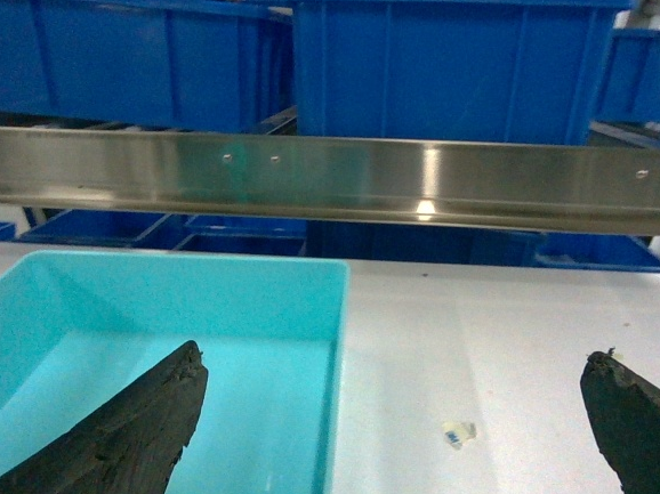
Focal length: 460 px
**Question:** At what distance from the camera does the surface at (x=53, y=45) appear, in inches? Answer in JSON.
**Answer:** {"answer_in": 25.9}

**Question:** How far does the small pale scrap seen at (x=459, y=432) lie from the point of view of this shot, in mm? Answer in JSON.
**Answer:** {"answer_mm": 381}

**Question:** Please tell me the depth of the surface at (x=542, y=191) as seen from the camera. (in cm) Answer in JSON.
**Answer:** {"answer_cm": 52.0}

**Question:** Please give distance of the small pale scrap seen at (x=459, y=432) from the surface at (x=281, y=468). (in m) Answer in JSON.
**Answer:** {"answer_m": 0.152}

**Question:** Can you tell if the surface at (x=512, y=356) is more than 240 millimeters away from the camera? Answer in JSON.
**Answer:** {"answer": true}

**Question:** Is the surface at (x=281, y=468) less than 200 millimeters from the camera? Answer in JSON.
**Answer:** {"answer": false}

